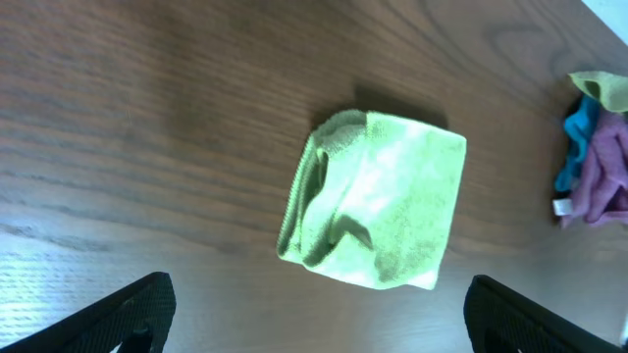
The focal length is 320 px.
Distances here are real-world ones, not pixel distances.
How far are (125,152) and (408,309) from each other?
0.307 metres

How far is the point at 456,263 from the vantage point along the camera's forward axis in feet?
1.225

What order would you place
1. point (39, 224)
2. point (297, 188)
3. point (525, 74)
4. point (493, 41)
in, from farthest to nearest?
1. point (525, 74)
2. point (493, 41)
3. point (297, 188)
4. point (39, 224)

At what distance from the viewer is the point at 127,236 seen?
0.198 meters

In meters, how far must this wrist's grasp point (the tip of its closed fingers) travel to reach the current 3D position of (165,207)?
0.148

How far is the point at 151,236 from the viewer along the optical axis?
205mm

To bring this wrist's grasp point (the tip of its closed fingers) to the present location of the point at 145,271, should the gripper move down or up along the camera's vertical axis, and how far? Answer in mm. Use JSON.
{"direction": "down", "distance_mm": 28}

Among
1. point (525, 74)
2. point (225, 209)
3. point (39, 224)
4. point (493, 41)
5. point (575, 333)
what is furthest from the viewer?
point (525, 74)

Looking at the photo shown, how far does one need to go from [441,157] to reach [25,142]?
27.6cm

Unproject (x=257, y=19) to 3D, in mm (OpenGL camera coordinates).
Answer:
(-40, 107, -215)

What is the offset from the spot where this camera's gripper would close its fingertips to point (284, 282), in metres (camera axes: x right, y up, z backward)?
(-0.025, -0.053, -0.165)

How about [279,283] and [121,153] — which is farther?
[279,283]

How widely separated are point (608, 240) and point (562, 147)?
0.295 meters

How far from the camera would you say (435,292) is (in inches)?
14.26

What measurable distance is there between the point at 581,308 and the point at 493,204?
39.5 cm

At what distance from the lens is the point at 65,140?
6.89 inches

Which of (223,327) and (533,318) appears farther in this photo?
(223,327)

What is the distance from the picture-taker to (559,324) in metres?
0.064

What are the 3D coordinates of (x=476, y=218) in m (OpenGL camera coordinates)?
(0.190, -0.049, -0.377)

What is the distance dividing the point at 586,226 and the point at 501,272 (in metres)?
0.236

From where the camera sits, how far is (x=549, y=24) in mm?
384

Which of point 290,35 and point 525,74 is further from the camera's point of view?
point 525,74

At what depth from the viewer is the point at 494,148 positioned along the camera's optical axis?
371 mm

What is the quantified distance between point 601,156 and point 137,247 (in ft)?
1.781

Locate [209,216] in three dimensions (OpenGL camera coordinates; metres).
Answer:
(-0.074, -0.027, -0.221)

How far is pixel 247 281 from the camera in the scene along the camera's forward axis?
244 mm

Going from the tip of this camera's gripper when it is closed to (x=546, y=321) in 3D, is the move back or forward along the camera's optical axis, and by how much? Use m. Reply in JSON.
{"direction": "back", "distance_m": 0.030}
